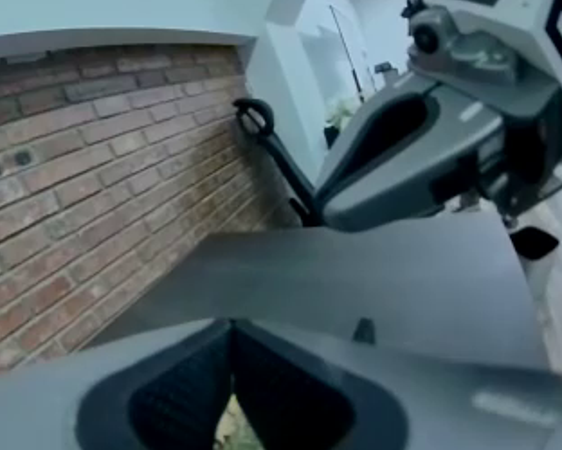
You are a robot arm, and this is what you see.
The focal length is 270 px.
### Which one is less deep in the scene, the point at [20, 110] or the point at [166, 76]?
point at [20, 110]

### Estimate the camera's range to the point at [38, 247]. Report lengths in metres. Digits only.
0.441

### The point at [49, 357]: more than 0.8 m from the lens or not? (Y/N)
N.

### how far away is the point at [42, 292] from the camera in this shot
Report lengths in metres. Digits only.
0.444

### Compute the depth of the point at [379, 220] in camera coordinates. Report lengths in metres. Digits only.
0.151

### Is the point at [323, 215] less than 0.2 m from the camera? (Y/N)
Y.

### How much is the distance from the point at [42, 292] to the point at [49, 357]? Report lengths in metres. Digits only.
0.149

